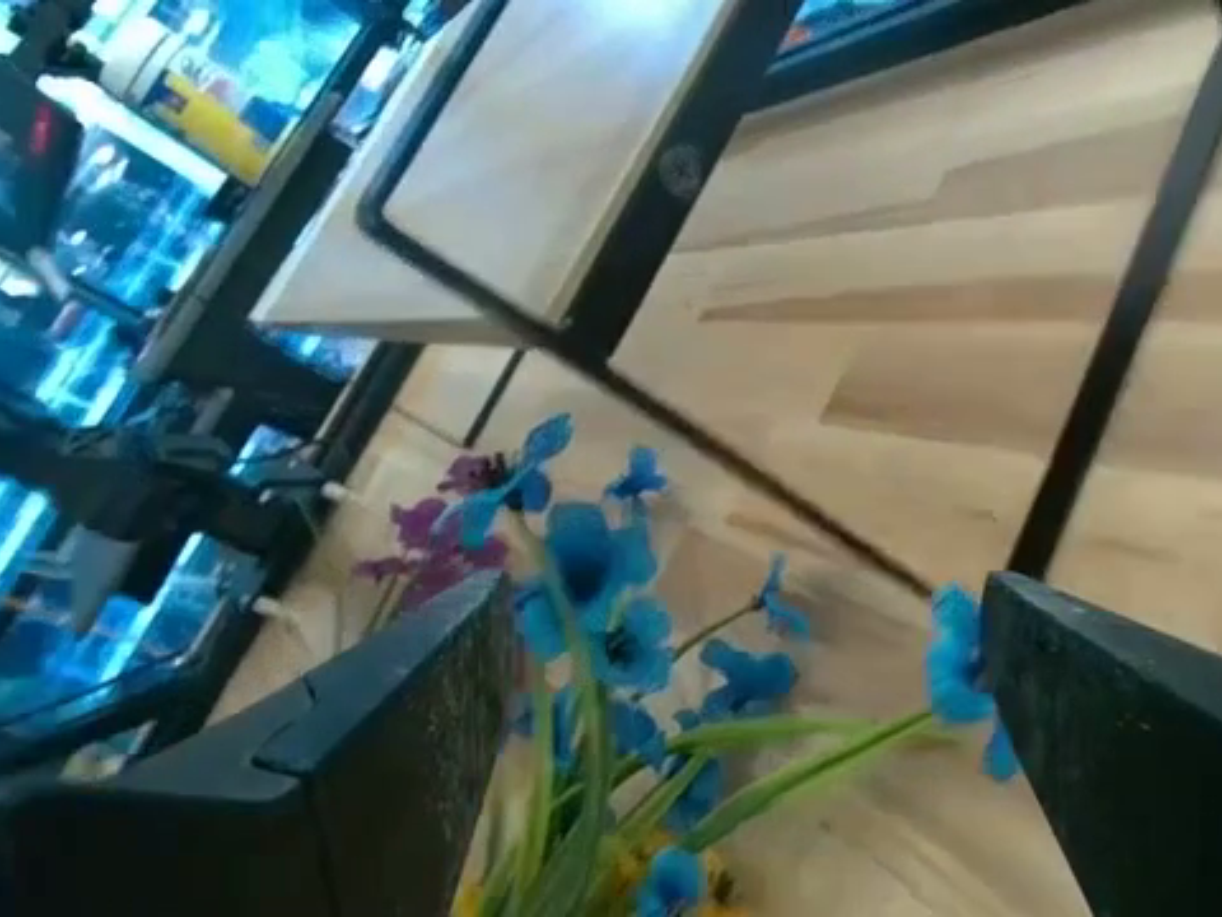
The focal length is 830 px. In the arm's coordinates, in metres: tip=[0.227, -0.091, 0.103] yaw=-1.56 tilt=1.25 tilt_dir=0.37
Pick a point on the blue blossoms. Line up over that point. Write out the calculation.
Blue blossoms: pixel (591, 574)
Spot straight below the gripper: (1154, 816)
Offset right in the image ≈ -0.078 m
Offset up in the image ≈ 0.056 m
Image right, in the arm's axes = (cos(yaw), sin(yaw)) = (cos(-1.56), sin(-1.56)) = (0.011, -1.000)
Image up, in the arm's axes = (-sin(yaw), cos(yaw)) = (1.000, 0.011)
Move = offset right × image right + offset up × image up = -0.078 × (0.011, -1.000) + 0.056 × (1.000, 0.011) = (0.055, 0.079) m
Goal = tip + move = (0.227, -0.091) + (0.055, 0.079) = (0.282, -0.012) m
Distance to move = √(0.055² + 0.079²) = 0.096 m
Already lined up (within 0.02 m)? 0.096 ≥ 0.02, so no
